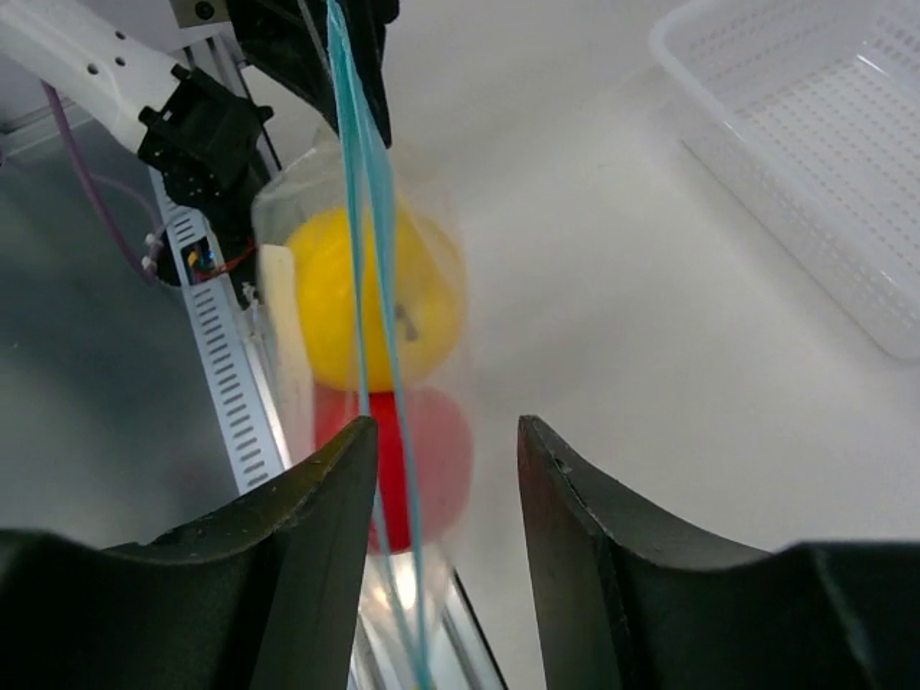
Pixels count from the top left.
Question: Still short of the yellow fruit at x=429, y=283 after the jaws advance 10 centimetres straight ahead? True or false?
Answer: False.

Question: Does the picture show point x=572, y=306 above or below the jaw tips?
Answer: Above.

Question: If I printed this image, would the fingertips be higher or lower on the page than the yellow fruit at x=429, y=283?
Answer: Lower.

